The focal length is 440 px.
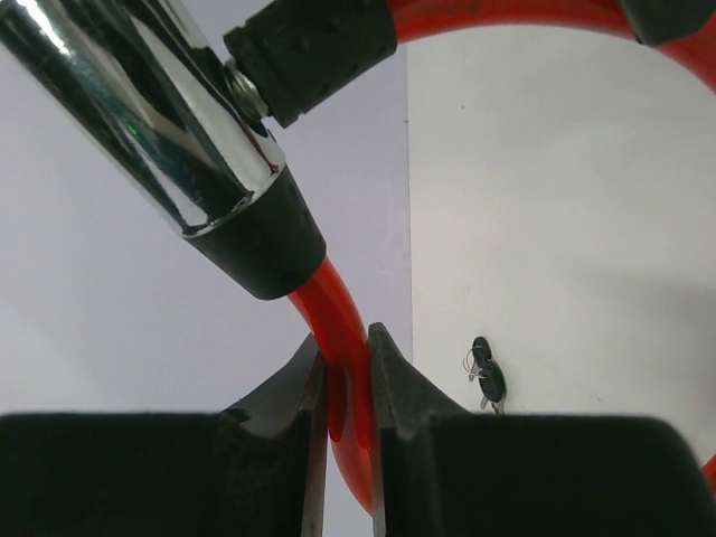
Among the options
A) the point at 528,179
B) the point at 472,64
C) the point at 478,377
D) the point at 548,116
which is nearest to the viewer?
the point at 548,116

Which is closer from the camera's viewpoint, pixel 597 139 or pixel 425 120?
pixel 597 139

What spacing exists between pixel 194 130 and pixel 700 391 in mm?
232

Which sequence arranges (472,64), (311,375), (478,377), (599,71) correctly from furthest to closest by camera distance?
(478,377)
(472,64)
(599,71)
(311,375)

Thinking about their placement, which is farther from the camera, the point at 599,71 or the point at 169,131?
the point at 599,71

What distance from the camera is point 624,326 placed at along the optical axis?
23.4cm

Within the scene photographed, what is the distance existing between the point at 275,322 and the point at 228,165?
510mm

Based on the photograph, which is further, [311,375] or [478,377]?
[478,377]

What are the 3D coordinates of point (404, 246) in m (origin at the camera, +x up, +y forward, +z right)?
(0.037, 0.587, 0.057)

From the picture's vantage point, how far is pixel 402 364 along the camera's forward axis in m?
0.103

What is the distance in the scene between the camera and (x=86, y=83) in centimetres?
6.4

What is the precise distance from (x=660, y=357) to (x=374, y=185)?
0.404 m

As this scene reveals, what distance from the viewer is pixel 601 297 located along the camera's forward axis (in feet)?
0.818

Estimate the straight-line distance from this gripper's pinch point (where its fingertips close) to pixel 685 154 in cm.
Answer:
17.0

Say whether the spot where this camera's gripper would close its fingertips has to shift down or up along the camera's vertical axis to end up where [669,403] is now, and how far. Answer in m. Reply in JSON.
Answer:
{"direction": "down", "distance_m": 0.045}

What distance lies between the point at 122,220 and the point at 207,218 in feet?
1.641

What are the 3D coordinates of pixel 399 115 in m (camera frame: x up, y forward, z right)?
(0.202, 0.552, 0.049)

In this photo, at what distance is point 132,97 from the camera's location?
0.214 ft

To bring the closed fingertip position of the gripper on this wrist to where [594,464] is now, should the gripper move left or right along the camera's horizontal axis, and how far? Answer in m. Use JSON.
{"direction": "right", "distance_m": 0.021}

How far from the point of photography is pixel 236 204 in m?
0.076

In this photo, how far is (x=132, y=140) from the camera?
6.8cm

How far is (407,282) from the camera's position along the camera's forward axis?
598 millimetres

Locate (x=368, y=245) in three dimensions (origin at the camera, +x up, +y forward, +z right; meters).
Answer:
(0.038, 0.576, 0.009)

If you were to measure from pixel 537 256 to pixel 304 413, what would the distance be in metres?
0.272

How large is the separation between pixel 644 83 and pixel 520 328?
187mm

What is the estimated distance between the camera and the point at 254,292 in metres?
0.092

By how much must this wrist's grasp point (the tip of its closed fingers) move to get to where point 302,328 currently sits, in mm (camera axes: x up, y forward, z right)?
(-53, 429, -75)
